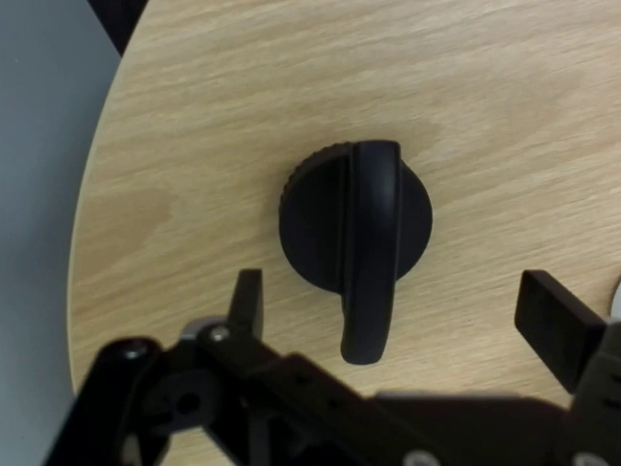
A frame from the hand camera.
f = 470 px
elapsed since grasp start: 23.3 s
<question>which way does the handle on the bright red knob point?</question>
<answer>The knob is black, not red, and its handle points toward the bottom of the image.</answer>
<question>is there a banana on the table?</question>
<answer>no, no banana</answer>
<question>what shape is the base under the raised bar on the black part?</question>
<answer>round, like a disc</answer>
<question>How much more distant than pixel (555, 283) is the black lid at (372, 219)? Roughly is fine. Spell it out.</question>
<answer>Two centimetres</answer>
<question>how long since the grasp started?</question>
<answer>23.3 s</answer>
<question>Pixel (333, 345) — depth? Roughly is fine. Spell it out.</question>
<answer>Twenty-six centimetres</answer>
<question>From the camera's point of view, which is nearer: pixel (532, 174) or pixel (573, 316)?</question>
<answer>Pixel (573, 316)</answer>
